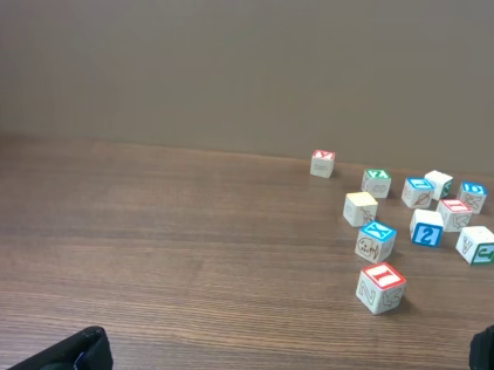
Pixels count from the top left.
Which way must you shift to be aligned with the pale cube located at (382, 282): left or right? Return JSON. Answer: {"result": "right"}
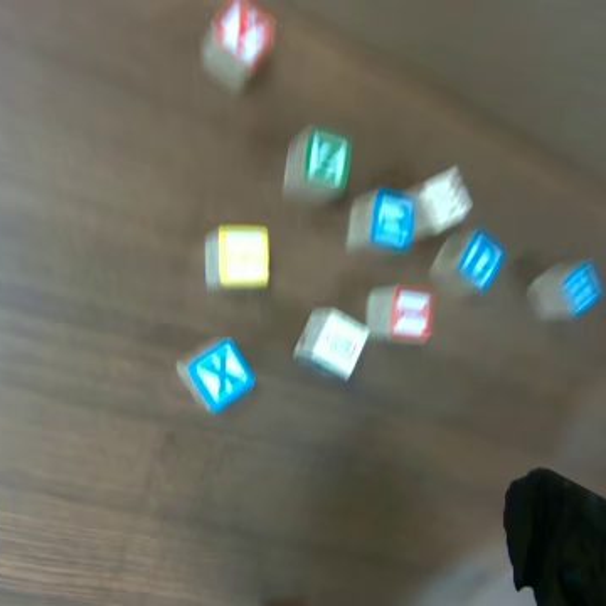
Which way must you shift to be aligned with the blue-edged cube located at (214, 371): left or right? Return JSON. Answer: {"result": "left"}
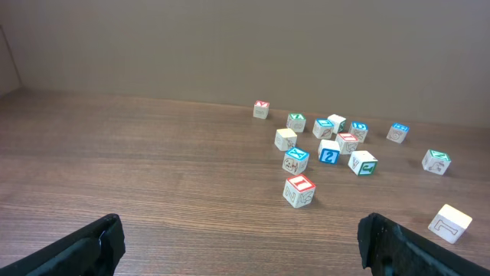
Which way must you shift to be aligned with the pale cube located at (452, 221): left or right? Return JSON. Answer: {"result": "right"}
